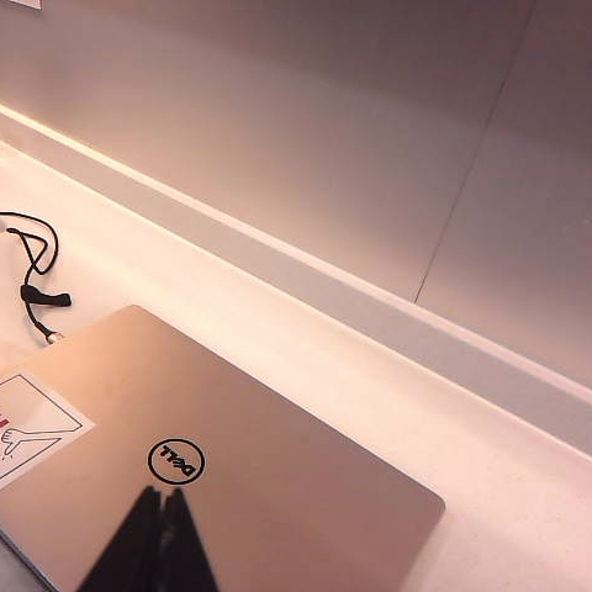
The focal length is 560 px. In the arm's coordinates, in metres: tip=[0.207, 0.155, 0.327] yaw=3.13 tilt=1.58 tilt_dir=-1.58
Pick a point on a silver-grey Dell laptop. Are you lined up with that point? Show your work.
Silver-grey Dell laptop: at (223, 495)
Spot straight below the gripper: below the picture
Error right in the picture ≈ 0.047 m
Error up in the picture ≈ 0.195 m
Picture right, in the arm's axes = (cos(yaw), sin(yaw)) = (cos(3.13), sin(3.13)) = (-1.000, 0.012)
Picture up, in the arm's axes = (-sin(yaw), cos(yaw)) = (-0.012, -1.000)
Move = error right · picture right + error up · picture up = 0.047 · (-1.000, 0.012) + 0.195 · (-0.012, -1.000) = (-0.049, -0.194) m
New position = tip + move = (0.207, 0.155) + (-0.049, -0.194) = (0.158, -0.039) m
Length of the move = √((-0.049)² + (-0.194)²) = 0.200 m
Lined up (within 0.02 m)? 0.200 ≥ 0.02, so no
